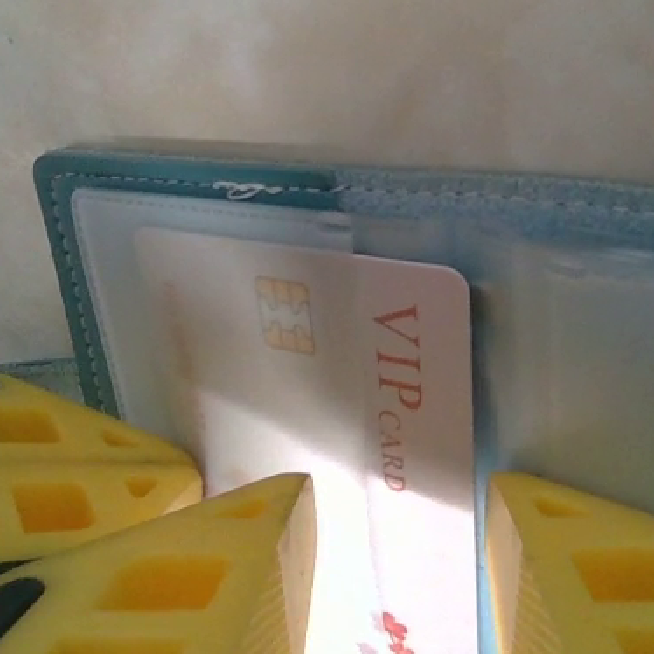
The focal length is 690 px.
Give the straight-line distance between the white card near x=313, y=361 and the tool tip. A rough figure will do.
about 2 centimetres
